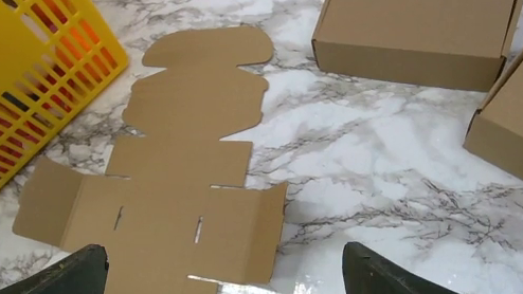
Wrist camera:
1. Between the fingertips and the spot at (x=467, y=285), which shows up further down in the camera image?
the spot at (x=467, y=285)
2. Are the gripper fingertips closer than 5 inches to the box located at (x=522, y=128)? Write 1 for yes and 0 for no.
0
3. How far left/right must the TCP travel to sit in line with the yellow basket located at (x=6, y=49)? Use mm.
left: 238 millimeters
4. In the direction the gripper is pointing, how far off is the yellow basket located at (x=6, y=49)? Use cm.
32.4 centimeters
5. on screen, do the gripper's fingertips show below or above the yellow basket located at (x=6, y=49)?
below
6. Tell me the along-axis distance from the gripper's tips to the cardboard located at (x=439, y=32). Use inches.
11.4 inches
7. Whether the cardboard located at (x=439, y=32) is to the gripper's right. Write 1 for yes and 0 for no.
1
